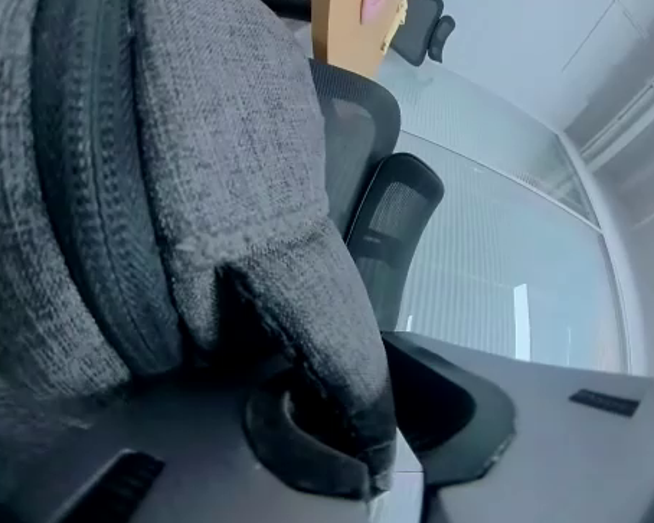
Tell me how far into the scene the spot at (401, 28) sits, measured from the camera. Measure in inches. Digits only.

30.3

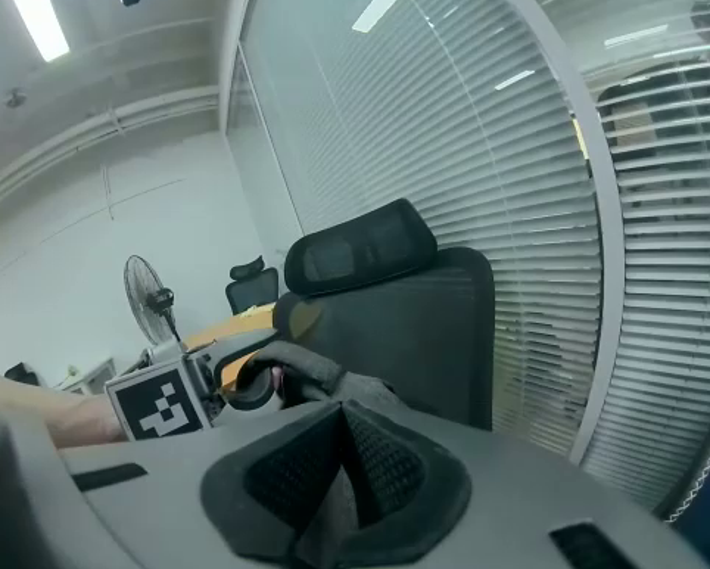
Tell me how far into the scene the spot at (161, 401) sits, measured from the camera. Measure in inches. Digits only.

4.1

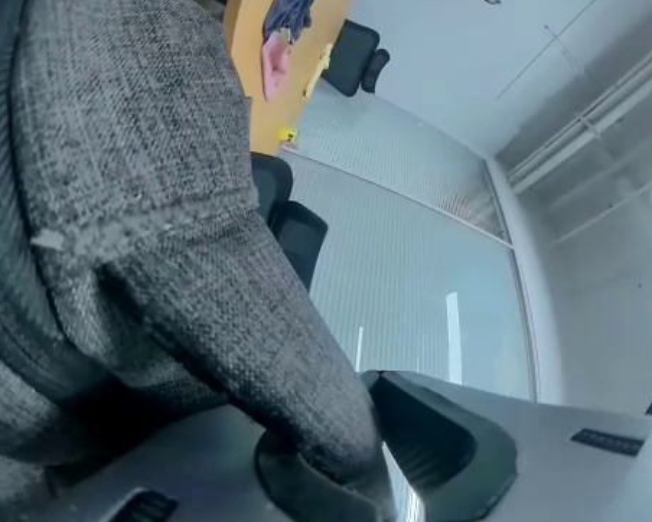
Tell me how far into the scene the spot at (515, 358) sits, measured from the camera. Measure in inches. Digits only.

34.0

